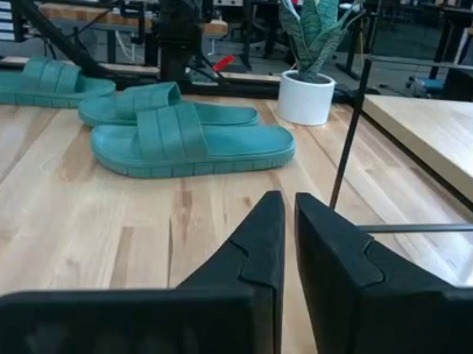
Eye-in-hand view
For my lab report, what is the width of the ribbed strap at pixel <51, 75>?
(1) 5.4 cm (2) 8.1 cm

1

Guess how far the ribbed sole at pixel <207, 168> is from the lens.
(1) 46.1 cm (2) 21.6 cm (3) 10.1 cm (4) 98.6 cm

1

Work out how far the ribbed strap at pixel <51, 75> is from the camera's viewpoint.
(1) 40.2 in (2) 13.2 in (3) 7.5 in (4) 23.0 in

4

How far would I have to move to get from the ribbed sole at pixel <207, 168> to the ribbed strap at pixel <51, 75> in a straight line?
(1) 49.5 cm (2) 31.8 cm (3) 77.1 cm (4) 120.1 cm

2

